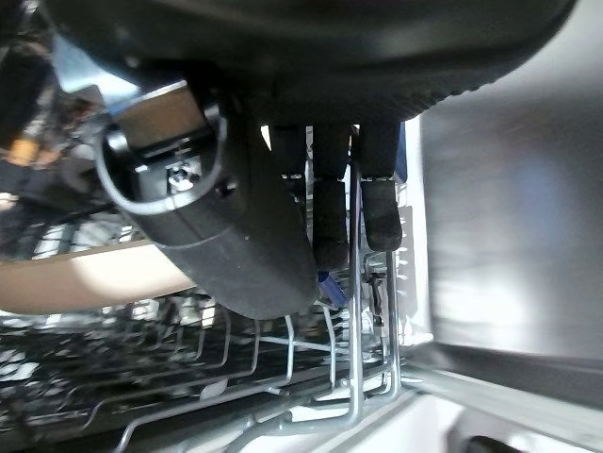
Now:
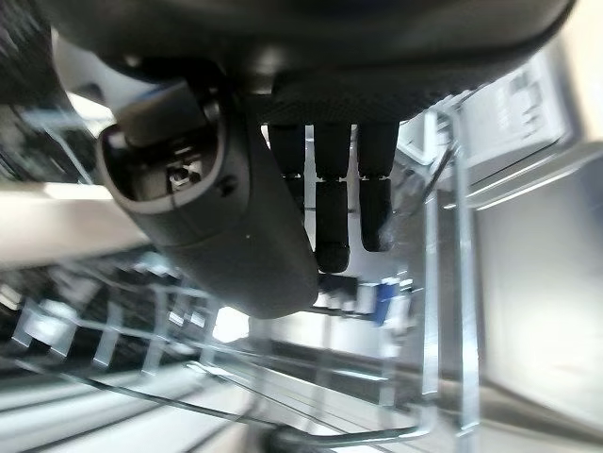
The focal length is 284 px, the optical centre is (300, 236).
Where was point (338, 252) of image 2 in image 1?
moved
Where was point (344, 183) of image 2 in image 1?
moved
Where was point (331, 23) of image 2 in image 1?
on the gripper
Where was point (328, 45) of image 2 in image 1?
on the gripper
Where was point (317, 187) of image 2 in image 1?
moved
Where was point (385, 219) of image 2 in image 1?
moved
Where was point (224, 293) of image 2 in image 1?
on the gripper
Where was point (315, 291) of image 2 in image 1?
on the gripper
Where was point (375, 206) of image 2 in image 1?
moved
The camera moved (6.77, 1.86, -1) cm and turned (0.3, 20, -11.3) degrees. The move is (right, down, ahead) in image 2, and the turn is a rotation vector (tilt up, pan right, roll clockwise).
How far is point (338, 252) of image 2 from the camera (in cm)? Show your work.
In image 1: it moved, so can't triangulate
Estimated depth ≈ 13.8 cm
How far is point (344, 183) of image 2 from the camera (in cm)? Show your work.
In image 1: it moved, so can't triangulate
Estimated depth ≈ 13.6 cm
